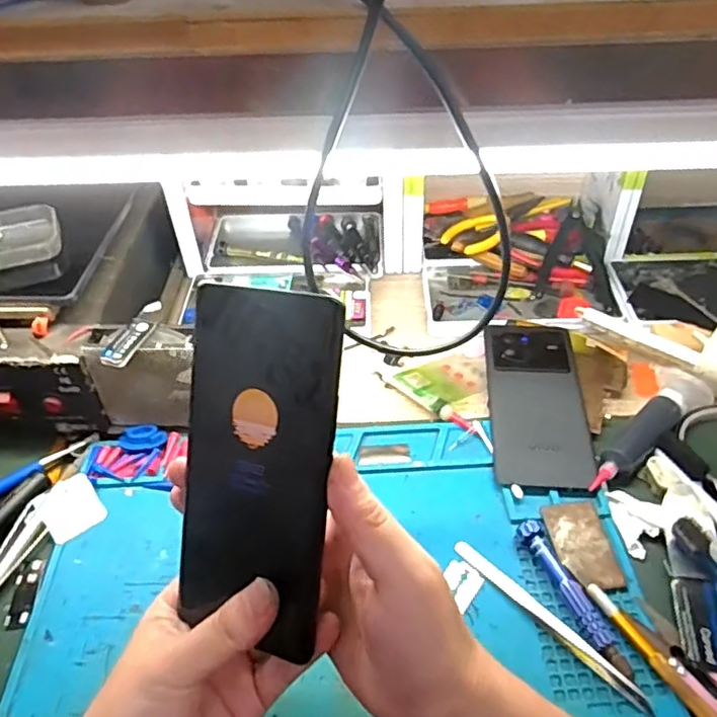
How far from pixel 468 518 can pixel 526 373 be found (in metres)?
0.140

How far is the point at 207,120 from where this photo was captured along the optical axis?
0.318 meters

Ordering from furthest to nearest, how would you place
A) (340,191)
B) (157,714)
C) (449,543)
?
(340,191), (449,543), (157,714)

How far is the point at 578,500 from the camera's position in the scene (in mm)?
423

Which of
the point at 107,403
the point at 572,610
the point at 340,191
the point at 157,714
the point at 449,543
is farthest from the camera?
the point at 340,191

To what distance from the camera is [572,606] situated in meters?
0.367

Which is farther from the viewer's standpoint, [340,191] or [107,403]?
[340,191]

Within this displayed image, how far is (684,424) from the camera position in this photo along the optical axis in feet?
1.519

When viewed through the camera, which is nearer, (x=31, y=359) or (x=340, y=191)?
(x=31, y=359)

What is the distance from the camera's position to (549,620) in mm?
368

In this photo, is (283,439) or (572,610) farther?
(572,610)

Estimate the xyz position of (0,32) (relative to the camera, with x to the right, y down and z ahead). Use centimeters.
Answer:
(-17.0, -15.4, 29.2)

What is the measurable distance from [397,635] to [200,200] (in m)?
0.448

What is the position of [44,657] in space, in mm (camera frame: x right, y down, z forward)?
(-186, 177, 366)

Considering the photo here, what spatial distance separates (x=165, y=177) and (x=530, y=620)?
460 mm

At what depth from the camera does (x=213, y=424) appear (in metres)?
0.283

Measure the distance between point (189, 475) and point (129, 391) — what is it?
0.672 ft

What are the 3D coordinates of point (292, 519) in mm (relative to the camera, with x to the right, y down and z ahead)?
(-29, 71, 272)

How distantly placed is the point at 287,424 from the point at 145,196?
37.4cm

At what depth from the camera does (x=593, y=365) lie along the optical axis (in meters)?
0.505

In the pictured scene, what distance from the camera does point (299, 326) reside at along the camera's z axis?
26.2 centimetres

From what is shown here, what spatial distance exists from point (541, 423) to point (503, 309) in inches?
6.06

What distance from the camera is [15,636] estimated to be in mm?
377
